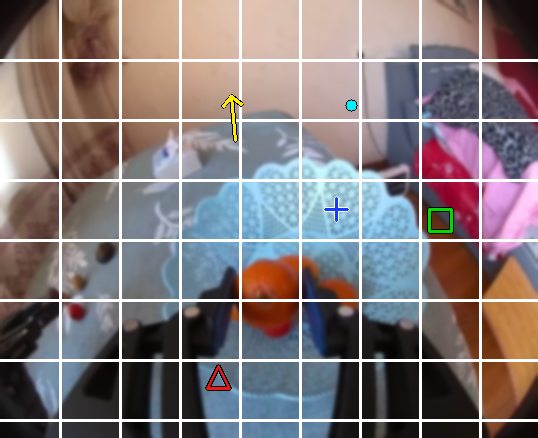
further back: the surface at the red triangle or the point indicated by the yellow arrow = point indicated by the yellow arrow
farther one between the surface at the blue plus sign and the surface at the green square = surface at the green square
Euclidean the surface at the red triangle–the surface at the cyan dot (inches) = 56.3
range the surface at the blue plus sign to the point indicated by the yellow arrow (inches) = 41.7
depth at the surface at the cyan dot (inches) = 43.5
